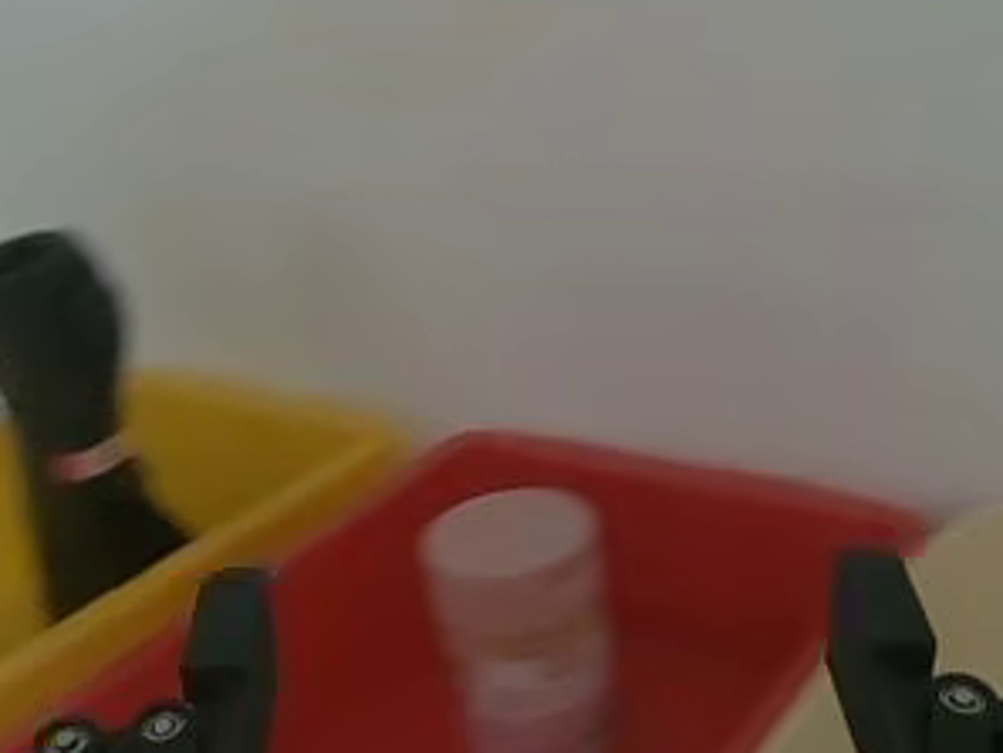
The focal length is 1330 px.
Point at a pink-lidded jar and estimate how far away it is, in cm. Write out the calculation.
Position in the image: (511, 565)
Opposite edges: (451, 651), (609, 633)
Span in pixels = sqrt((609 - 451)**2 + (651 - 633)**2) = 159 px
True span ~ 4.6 cm
Depth = focal length * true span / span in pixels = 1330 * 4.6 / 159 = 38.5 cm
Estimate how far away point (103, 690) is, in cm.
35.7
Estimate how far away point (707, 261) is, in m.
0.422
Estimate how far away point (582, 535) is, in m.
0.376
